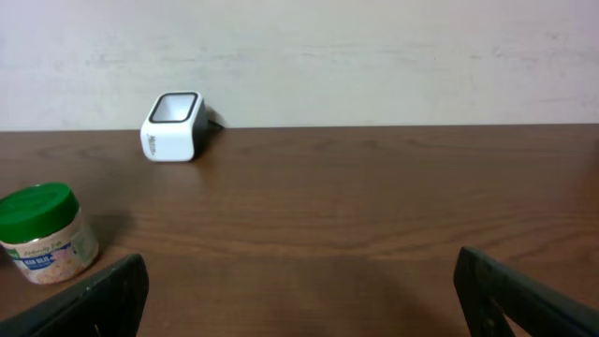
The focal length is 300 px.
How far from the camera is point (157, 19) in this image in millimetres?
533

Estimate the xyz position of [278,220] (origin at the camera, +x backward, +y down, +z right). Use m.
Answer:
(-0.371, 0.065, -0.022)

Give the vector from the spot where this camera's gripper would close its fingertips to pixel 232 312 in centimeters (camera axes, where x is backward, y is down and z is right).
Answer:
(-17.2, 9.3, -5.6)

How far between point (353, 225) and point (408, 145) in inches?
9.21

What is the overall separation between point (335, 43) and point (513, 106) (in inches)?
13.78

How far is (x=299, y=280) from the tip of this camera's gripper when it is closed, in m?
0.211

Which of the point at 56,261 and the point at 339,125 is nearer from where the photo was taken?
the point at 56,261

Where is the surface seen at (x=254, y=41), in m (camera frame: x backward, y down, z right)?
(-0.539, -0.224, -0.076)

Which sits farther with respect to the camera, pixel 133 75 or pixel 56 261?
pixel 133 75

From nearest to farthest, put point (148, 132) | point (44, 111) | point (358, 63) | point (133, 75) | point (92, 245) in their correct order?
1. point (92, 245)
2. point (148, 132)
3. point (358, 63)
4. point (133, 75)
5. point (44, 111)

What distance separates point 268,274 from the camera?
0.983 feet

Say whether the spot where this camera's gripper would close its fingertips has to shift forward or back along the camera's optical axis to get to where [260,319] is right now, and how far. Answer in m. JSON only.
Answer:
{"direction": "forward", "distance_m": 0.165}

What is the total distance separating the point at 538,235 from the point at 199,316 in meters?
0.359

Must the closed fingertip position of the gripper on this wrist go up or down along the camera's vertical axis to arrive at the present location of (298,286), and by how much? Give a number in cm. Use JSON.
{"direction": "down", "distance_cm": 7.8}

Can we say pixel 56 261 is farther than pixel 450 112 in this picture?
No

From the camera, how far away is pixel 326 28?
0.518 m

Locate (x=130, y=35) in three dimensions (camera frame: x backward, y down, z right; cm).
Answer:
(-55.1, -24.2, -30.4)

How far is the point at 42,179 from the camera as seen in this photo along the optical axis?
0.480 metres

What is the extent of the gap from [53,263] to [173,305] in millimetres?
126

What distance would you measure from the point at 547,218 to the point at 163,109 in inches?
22.42

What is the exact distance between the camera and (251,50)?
1.792ft

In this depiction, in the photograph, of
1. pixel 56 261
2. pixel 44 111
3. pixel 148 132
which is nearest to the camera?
pixel 56 261

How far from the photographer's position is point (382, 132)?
22.54 inches

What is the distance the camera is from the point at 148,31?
1.786ft

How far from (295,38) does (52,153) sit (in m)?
0.495

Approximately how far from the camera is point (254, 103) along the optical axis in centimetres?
59.7

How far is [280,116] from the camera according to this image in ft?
1.989
